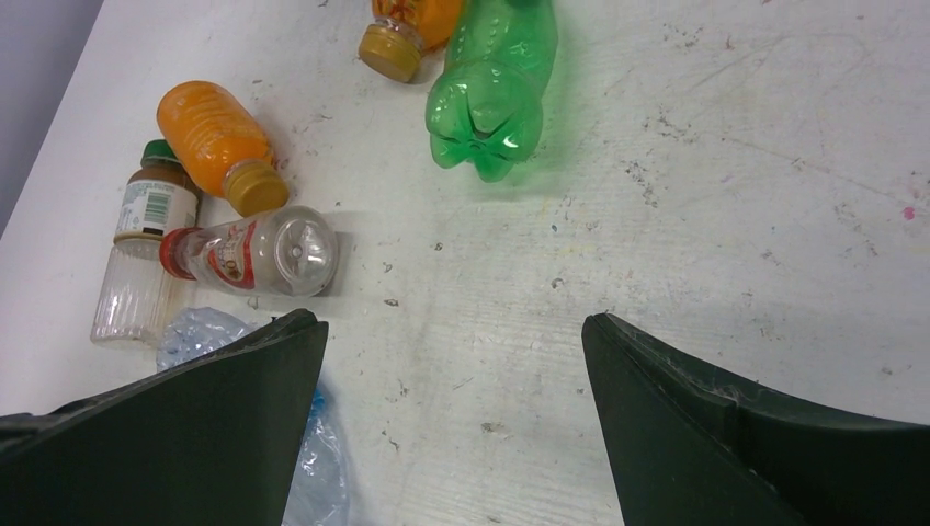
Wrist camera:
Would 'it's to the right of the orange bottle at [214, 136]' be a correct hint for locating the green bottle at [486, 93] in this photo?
yes
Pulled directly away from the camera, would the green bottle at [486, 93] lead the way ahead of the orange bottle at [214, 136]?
no
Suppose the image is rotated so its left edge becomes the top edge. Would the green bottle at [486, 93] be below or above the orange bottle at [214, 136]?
below
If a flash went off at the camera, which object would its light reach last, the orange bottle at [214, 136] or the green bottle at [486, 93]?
the orange bottle
